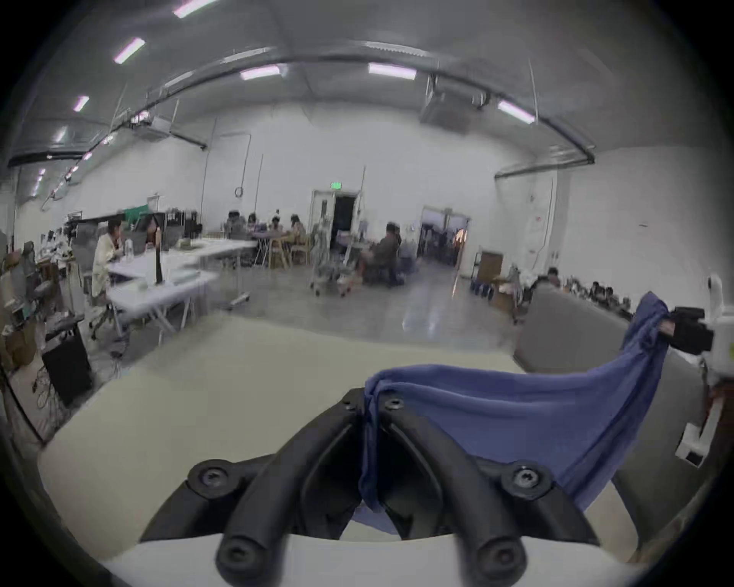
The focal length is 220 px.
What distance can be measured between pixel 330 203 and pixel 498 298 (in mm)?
5455

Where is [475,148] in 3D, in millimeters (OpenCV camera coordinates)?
(3720, -5018, 5802)

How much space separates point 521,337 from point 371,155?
675.9 centimetres

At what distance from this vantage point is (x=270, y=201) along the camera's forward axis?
247.04 inches

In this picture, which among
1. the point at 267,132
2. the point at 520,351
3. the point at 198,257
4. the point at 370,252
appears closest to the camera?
the point at 520,351

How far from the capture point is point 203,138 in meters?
5.24

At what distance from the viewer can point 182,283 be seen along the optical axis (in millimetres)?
921

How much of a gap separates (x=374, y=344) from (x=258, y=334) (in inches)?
25.77

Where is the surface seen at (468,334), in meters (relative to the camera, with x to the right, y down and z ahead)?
(1.452, 0.579, 2.903)

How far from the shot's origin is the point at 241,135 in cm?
541.0

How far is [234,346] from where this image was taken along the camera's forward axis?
946 mm

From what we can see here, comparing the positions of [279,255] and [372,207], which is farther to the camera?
[372,207]

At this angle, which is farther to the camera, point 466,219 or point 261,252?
point 466,219

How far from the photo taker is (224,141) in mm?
5415

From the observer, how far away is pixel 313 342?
1.13 metres

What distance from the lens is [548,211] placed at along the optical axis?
5.41 meters

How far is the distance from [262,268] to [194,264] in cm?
340.0

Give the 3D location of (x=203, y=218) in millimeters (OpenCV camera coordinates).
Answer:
(-6046, -2821, 6214)

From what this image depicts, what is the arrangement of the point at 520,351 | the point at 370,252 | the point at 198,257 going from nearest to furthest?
the point at 520,351
the point at 198,257
the point at 370,252

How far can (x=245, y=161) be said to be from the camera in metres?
5.76

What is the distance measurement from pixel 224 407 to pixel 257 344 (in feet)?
1.46

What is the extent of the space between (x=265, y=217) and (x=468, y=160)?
7109 mm

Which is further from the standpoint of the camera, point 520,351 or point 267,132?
point 267,132
